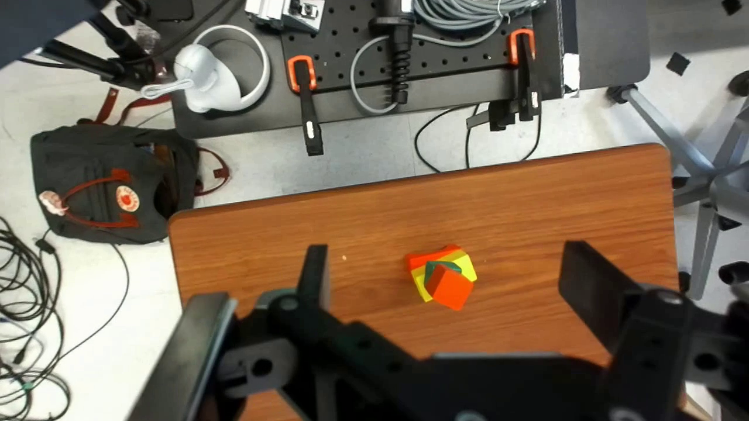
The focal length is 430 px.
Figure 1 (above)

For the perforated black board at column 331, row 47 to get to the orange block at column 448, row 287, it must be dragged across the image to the right.
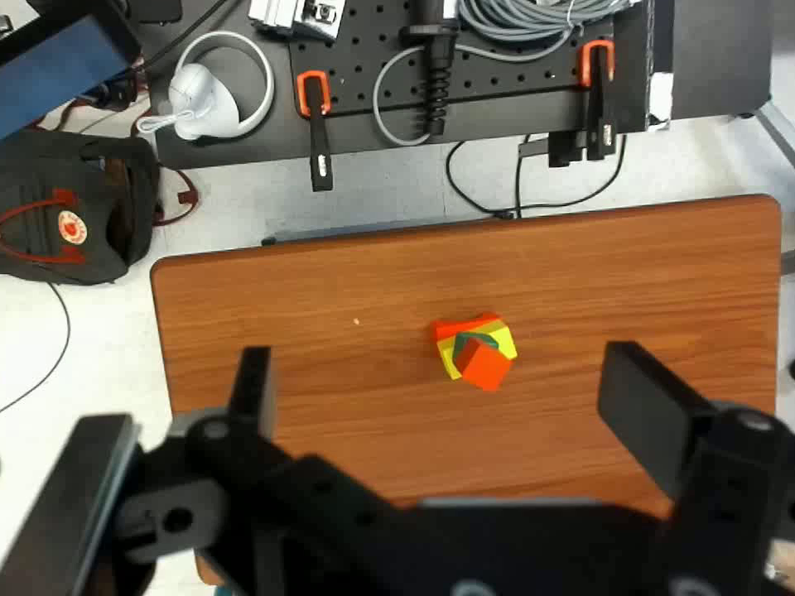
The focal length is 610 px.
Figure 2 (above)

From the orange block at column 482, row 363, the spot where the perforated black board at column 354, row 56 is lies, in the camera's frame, 4.2 inches to the left, 11.1 inches up and 2.2 inches forward.
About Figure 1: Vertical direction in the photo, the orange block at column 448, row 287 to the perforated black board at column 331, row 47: up.
